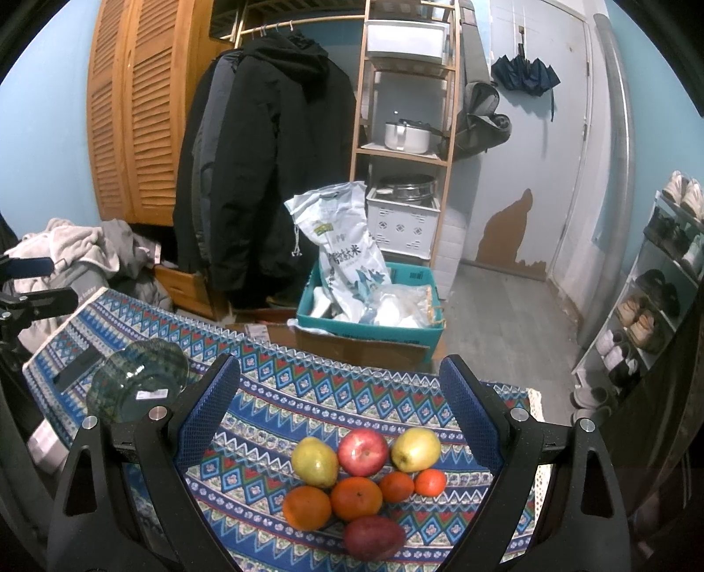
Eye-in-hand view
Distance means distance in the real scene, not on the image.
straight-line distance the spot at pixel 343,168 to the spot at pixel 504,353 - 97 cm
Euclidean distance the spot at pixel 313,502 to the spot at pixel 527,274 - 185 cm
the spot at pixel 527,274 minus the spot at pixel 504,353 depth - 54 cm
